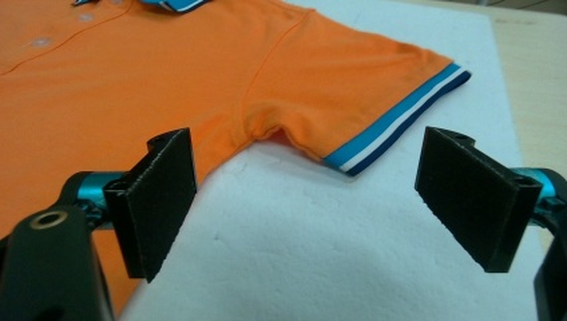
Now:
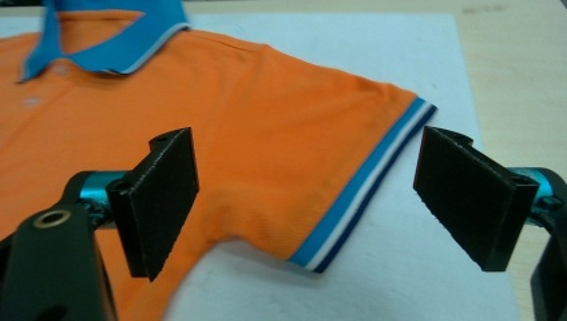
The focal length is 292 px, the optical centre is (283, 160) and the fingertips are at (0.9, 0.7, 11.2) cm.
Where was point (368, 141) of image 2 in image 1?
[405, 88]
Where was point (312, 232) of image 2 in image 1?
[350, 141]
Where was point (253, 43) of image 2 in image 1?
[300, 7]
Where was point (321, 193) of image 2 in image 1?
[360, 116]
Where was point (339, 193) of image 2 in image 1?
[377, 119]
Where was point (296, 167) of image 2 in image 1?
[336, 97]
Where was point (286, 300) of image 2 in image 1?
[319, 194]
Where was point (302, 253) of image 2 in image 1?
[340, 155]
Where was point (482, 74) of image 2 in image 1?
[510, 68]
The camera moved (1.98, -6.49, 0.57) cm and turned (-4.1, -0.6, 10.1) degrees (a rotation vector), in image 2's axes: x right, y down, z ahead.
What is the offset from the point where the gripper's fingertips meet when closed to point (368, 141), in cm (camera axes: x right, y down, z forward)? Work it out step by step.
In image 1: (405, 88)
Lens distortion: small
With the camera's turn undone = (405, 88) rotated by (4.1, 0.6, -10.1) degrees = (395, 44)
Parallax in y = 44 − 141 = -97 px
Pixels from centre = 44 − 160 = -116 px
Depth = (focal length × move down − pixels from centre × move ahead) / parallax = (292 × (-6.49) − (-116) × 0.57) / (-97) = (-1895.08 − (-66.12)) / (-97) = -1828.96 / (-97) = 18.9 cm
Right of the camera = (x − centre x) × depth / focal length = (368 − 283) × 18.9 / 292 = 5.5 cm
Down from the camera = (y − centre y) × depth / focal length = (141 − 160) × 18.9 / 292 = -1.2 cm
Offset = (right, down, depth) − fingertips = (5.5, -1.2, 18.9) − (0.9, 0.7, 11.2) = (4.6, -1.9, 7.7) cm
Is that point where the fingertips would close? no
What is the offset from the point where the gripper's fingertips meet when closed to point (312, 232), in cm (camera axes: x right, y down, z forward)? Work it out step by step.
In image 1: (350, 141)
Lens distortion: small
With the camera's turn undone = (350, 141) rotated by (4.1, 0.6, -10.1) degrees = (348, 108)
Parallax in y = 108 − 232 = -124 px
Pixels from centre = 108 − 160 = -52 px
Depth = (focal length × move down − pixels from centre × move ahead) / parallax = (292 × (-6.49) − (-52) × 0.57) / (-124) = (-1895.08 − (-29.64)) / (-124) = -1865.44 / (-124) = 15.0 cm
Right of the camera = (x − centre x) × depth / focal length = (312 − 283) × 15.0 / 292 = 1.5 cm
Down from the camera = (y − centre y) × depth / focal length = (232 − 160) × 15.0 / 292 = 3.7 cm
Offset = (right, down, depth) − fingertips = (1.5, 3.7, 15.0) − (0.9, 0.7, 11.2) = (0.6, 3.0, 3.8) cm
Is that point where the fingertips would close? no
